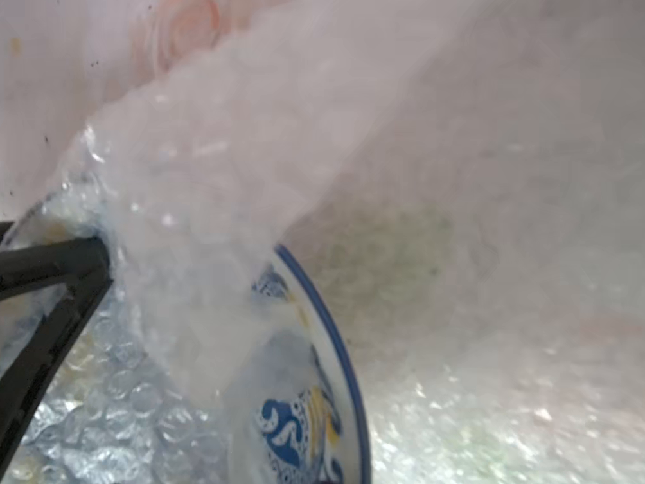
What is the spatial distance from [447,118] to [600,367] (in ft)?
0.23

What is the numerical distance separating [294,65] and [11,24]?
126 millimetres

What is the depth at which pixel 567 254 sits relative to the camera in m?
0.13

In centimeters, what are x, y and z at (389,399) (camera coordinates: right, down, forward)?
(1.9, 4.7, 14.6)

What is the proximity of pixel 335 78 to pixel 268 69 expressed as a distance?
21mm

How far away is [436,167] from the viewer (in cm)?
13.0

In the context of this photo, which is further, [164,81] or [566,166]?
[164,81]

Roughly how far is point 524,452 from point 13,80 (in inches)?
8.82

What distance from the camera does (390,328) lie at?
14.2 centimetres

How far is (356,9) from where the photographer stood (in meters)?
0.13

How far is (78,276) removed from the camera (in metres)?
0.13

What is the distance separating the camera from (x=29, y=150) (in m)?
0.17

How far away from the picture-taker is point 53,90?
15.7cm

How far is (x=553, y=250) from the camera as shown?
12.7 centimetres

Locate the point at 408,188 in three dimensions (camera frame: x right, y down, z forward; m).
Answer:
(0.023, -0.014, 0.132)

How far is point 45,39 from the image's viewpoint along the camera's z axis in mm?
154

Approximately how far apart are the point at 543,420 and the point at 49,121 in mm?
198

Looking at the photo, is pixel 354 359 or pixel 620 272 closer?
pixel 620 272

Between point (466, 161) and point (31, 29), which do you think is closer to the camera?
point (466, 161)

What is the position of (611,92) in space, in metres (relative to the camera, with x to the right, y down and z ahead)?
(0.063, -0.032, 0.118)

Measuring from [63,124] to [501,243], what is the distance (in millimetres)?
161
